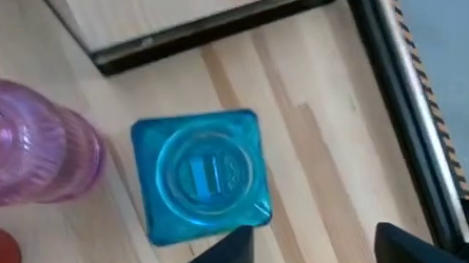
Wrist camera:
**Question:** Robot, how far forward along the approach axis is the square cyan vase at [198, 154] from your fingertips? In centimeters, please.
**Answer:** 6.7 centimeters.

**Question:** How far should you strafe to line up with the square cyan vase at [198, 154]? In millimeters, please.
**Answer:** Left 53 millimeters.

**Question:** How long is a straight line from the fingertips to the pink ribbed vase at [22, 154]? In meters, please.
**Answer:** 0.133 meters.

